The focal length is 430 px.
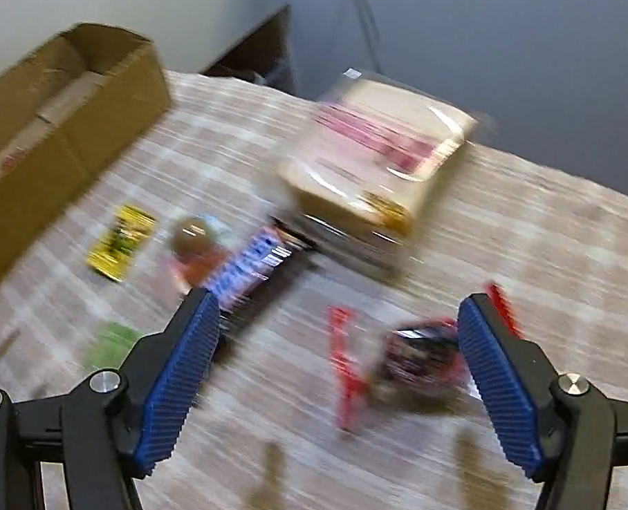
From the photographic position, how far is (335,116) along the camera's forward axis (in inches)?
9.36

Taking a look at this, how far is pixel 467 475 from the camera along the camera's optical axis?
158 millimetres

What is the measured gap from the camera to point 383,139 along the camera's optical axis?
8.88 inches

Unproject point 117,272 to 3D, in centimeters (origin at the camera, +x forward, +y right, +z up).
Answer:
(23.9, -11.8, -1.4)

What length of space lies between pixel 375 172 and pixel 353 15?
1.838 feet

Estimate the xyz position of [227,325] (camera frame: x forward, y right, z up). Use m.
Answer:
(0.201, -0.041, -0.034)

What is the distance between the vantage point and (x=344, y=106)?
243 millimetres

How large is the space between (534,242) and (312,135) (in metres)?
0.138

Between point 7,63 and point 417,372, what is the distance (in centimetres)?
46.5

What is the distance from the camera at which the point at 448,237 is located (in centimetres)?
22.4

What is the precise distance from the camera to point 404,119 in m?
0.233

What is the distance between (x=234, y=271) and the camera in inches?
8.25

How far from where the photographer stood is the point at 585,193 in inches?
8.74

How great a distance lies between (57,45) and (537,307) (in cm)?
47.0

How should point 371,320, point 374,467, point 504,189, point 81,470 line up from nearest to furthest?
point 81,470 < point 374,467 < point 371,320 < point 504,189

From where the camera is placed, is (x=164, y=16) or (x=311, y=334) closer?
(x=311, y=334)

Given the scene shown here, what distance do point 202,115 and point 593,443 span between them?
323 mm

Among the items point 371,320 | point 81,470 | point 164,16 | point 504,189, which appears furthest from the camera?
point 164,16

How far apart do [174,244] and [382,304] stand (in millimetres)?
119

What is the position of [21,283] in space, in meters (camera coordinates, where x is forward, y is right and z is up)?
(0.246, -0.202, -0.028)

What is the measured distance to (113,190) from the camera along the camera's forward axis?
284 millimetres

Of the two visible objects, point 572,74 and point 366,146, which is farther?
point 572,74

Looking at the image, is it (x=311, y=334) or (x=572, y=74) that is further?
(x=572, y=74)
